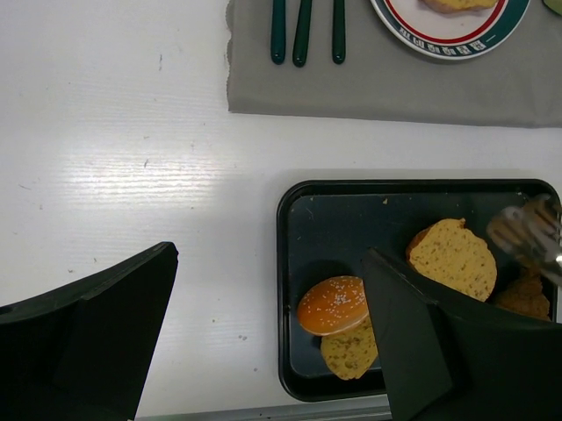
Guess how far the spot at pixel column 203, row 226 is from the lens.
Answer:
Approximately 0.365 metres
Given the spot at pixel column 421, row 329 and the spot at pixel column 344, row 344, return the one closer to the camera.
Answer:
The spot at pixel column 421, row 329
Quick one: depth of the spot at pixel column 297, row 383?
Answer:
Approximately 0.383 metres
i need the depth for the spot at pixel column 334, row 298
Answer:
Approximately 0.344 metres
